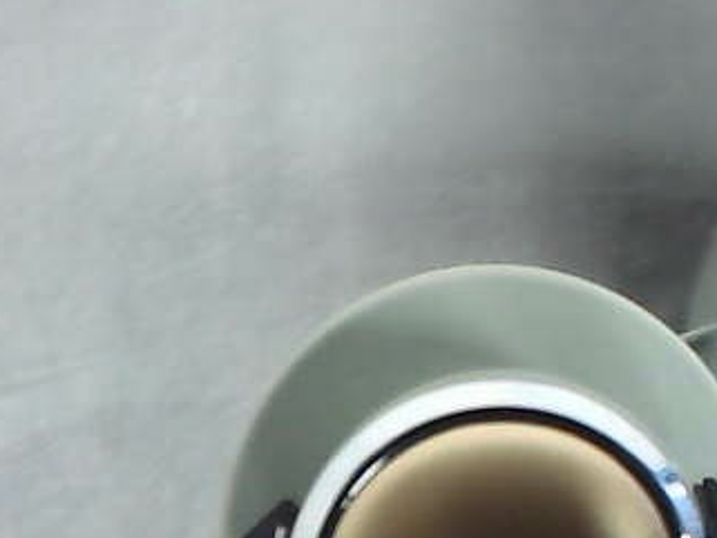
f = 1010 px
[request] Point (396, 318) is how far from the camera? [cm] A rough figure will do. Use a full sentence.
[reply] The range from the camera to point (396, 318) is 12 centimetres.
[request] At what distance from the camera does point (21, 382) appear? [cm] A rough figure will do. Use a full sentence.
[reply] Measured from the camera, point (21, 382) is 46 centimetres away.
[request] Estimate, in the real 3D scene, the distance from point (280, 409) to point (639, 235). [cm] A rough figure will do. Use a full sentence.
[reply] distance from point (280, 409) to point (639, 235) is roughly 30 centimetres
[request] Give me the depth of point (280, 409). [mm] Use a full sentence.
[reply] Looking through the camera, point (280, 409) is about 130 millimetres away.
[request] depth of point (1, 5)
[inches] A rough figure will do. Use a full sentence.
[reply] In camera coordinates, point (1, 5) has a depth of 19 inches.
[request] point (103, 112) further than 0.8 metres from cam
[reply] no
